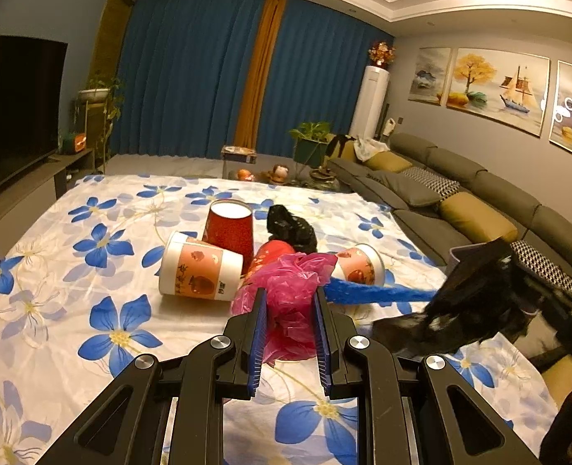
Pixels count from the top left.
The distance between the camera and the surface at (93, 128) comes out to 1.58 m.
The straight-line distance between the surface at (266, 289) and the surface at (235, 46) is 3.36 m.
A straight line from the surface at (93, 128) to the surface at (198, 105) would be 1.47 m long.
Measured point to point, the surface at (183, 38) and the surface at (259, 119) are 1.53 m apart.
Between the surface at (198, 105) and the surface at (266, 289), the lens is nearest to the surface at (266, 289).
The estimated depth of the surface at (183, 38) from the camera is 2.23 m.
From where the picture was taken, the surface at (154, 138) is about 2.78 m away.
Relative to the camera, the surface at (235, 46) sits at a depth of 2.46 m.
